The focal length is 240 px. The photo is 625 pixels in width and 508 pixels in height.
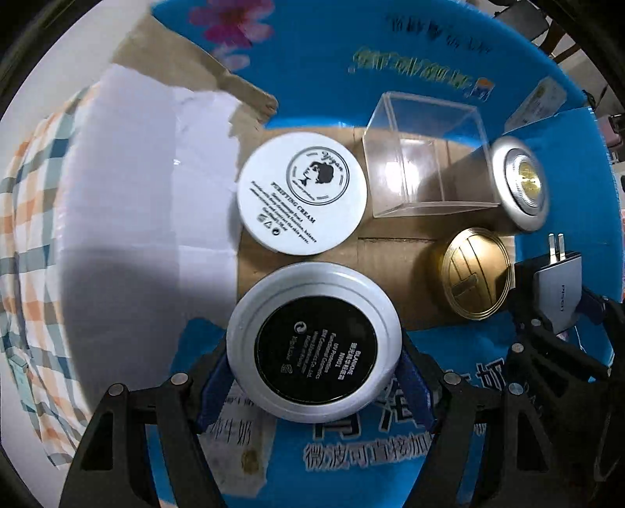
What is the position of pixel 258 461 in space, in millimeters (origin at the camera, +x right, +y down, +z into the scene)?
(-25, 89, 79)

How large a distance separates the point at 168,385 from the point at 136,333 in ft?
0.148

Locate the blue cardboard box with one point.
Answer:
[410,59]

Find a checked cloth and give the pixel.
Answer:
[24,219]

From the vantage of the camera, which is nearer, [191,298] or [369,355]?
[369,355]

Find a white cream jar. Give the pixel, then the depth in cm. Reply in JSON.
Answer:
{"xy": [303, 192], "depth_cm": 11.6}

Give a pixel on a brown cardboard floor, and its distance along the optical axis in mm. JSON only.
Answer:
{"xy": [391, 266], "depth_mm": 159}

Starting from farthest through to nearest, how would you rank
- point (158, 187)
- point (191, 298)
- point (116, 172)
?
point (191, 298) → point (158, 187) → point (116, 172)

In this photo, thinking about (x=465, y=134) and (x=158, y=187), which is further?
(x=465, y=134)

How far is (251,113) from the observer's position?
0.446ft

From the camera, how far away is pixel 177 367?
11.3cm

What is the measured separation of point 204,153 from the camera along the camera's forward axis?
12.2 cm

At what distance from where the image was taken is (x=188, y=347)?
123mm

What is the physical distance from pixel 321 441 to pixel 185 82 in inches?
7.99

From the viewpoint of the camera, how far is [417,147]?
6.11 inches

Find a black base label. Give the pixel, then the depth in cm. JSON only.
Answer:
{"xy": [315, 346], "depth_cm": 8.5}

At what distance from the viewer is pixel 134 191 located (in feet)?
0.278

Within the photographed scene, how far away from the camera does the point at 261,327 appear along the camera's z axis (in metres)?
0.085

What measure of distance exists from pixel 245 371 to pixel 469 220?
18.0cm

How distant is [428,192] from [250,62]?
0.491 ft

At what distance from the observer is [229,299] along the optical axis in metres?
0.149

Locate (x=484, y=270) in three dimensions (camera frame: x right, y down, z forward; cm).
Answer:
(11.2, 0.4, 13.0)

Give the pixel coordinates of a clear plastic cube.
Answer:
(426, 156)
